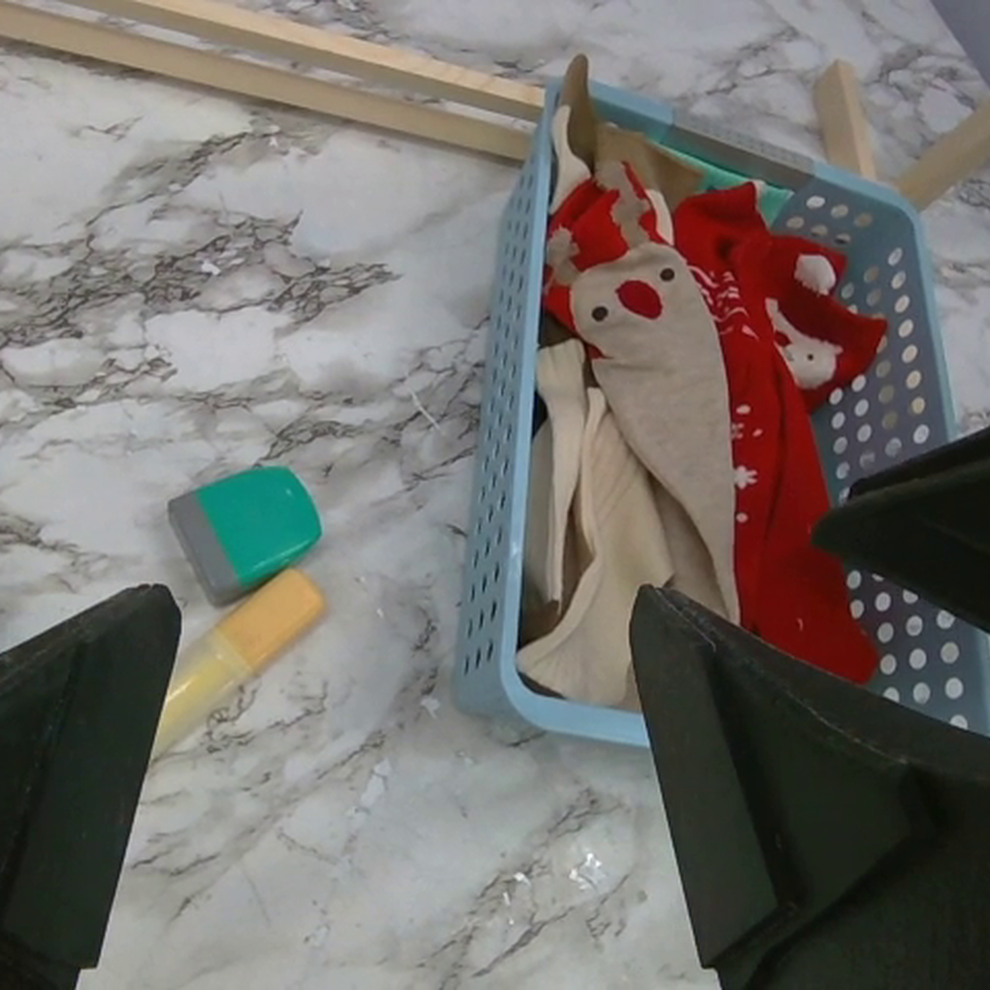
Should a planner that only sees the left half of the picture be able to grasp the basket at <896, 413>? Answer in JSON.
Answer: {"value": "no"}
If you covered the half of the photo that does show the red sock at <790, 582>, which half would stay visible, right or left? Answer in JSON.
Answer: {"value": "left"}
